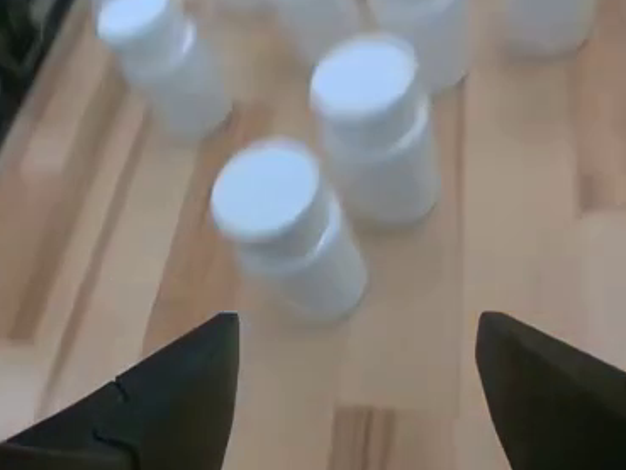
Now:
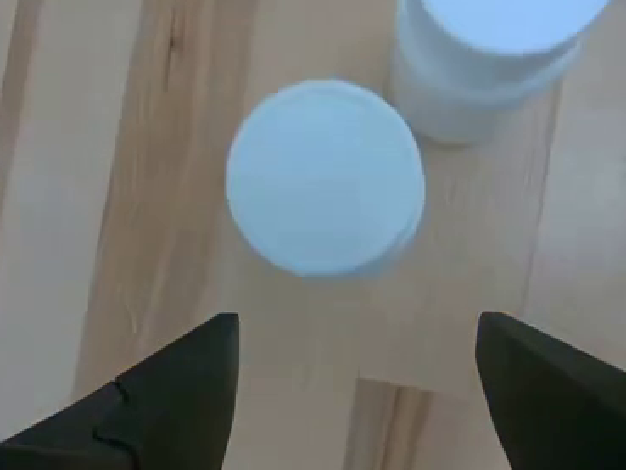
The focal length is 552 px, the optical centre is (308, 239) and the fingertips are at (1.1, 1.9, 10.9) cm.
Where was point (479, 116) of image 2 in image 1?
[387, 179]
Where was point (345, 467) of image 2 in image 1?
out of view
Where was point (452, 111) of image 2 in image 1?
[368, 180]
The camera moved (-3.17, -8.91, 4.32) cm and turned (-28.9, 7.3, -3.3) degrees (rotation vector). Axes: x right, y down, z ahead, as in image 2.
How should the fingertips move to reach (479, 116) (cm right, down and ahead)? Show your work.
Same point in image 1: (387, 179)
Lens distortion: small
With the camera's turn undone = (387, 179) rotated by (28.9, -7.3, 3.3) degrees = (337, -142)
Parallax in y = -142 - 116 = -258 px
Pixels from centre = -142 - 239 = -381 px
Depth = (focal length · move down - pixels from centre · move ahead) / parallax = (552 · (-8.91) - (-381) · 4.32) / (-258) = (-4918.32 - (-1645.92)) / (-258) = -3272.4 / (-258) = 12.7 cm
Right of the camera = (x - centre x) · depth / focal length = (479 - 308) · 12.7 / 552 = 3.9 cm
Down from the camera = (y - centre y) · depth / focal length = (116 - 239) · 12.7 / 552 = -2.8 cm
Offset = (right, down, depth) - fingertips = (3.9, -2.8, 12.7) - (1.1, 1.9, 10.9) = (2.8, -4.7, 1.8) cm
Between the fingers? no
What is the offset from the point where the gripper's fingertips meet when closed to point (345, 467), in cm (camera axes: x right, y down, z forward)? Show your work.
Same point in image 1: out of view, so can't triangulate
Estimated depth ≈ 17.0 cm
Right of the camera = (x - centre x) · depth / focal length = (345 - 308) · 17.0 / 552 = 1.1 cm
Down from the camera = (y - centre y) · depth / focal length = (467 - 239) · 17.0 / 552 = 7.0 cm
Offset = (right, down, depth) - fingertips = (1.1, 7.0, 17.0) - (1.1, 1.9, 10.9) = (0.0, 5.1, 6.1) cm
Between the fingers? no
